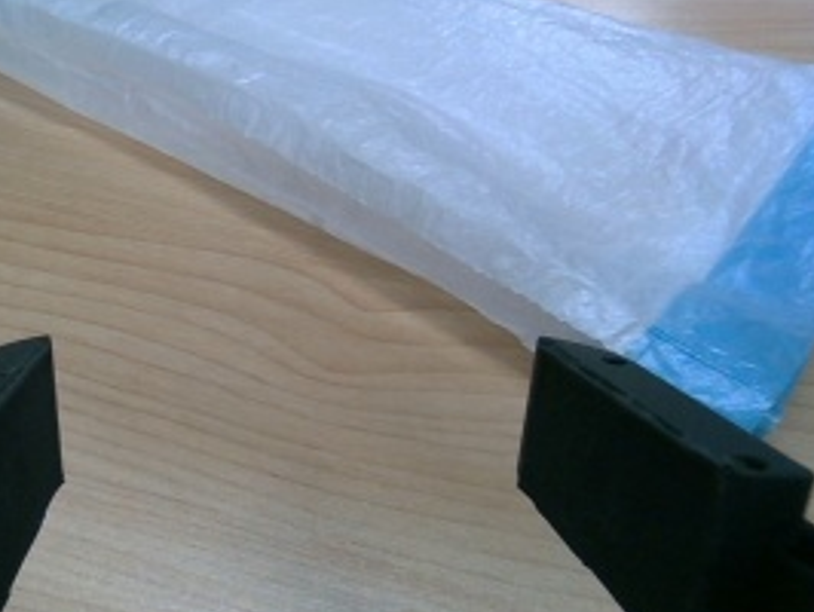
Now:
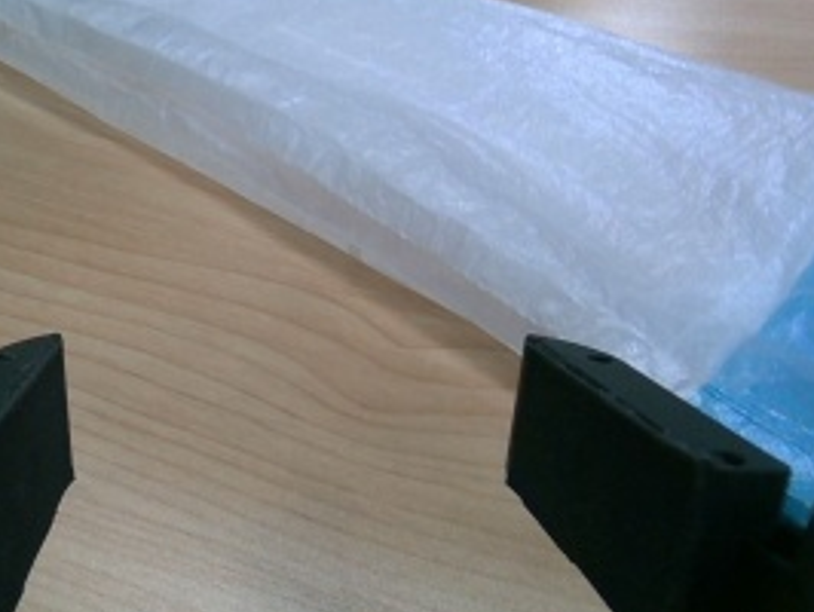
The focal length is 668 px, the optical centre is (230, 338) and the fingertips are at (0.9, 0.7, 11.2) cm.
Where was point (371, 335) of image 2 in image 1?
[335, 301]
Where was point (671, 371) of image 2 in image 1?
[619, 315]
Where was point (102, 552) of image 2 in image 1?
[78, 518]
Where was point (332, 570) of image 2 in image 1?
[304, 523]
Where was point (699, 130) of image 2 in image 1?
[648, 92]
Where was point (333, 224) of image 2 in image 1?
[296, 195]
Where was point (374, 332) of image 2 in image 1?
[338, 298]
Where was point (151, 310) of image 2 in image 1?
[120, 289]
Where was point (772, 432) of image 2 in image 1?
[714, 368]
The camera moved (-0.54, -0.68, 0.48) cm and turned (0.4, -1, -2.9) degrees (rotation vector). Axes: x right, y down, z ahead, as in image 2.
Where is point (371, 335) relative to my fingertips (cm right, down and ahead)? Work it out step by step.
Same point in image 1: (335, 301)
Lens distortion: small
With the camera's turn undone = (335, 301) rotated by (-0.4, 1, 2.9) degrees = (349, 311)
Disparity in y = 311 - 335 = -24 px
Pixels from centre = 311 - 338 = -27 px
Depth = (focal length · move down - pixels from centre · move ahead) / disparity = (668 · (-0.68) - (-27) · 0.48) / (-24) = (-454.24 - (-12.96)) / (-24) = -441.28 / (-24) = 18.4 cm
Right of the camera = (x - centre x) · depth / focal length = (371 - 230) · 18.4 / 668 = 3.9 cm
Down from the camera = (y - centre y) · depth / focal length = (335 - 338) · 18.4 / 668 = -0.1 cm
From the fingertips = (right, down, depth) - fingertips = (3.9, -0.1, 18.4) - (0.9, 0.7, 11.2) = (3.0, -0.8, 7.2) cm
Between the fingers? no
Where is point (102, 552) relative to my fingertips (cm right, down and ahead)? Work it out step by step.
Same point in image 1: (78, 518)
Lens distortion: small
With the camera's turn undone = (78, 518) rotated by (-0.4, 1, 2.9) degrees = (81, 515)
Disparity in y = 515 - 552 = -37 px
Pixels from centre = 515 - 338 = 177 px
Depth = (focal length · move down - pixels from centre · move ahead) / disparity = (668 · (-0.68) - 177 · 0.48) / (-37) = (-454.24 - 84.96) / (-37) = -539.2 / (-37) = 14.6 cm
Right of the camera = (x - centre x) · depth / focal length = (102 - 230) · 14.6 / 668 = -2.8 cm
Down from the camera = (y - centre y) · depth / focal length = (552 - 338) · 14.6 / 668 = 4.7 cm
From the fingertips = (right, down, depth) - fingertips = (-2.8, 4.7, 14.6) - (0.9, 0.7, 11.2) = (-3.7, 4.0, 3.4) cm
Between the fingers? no
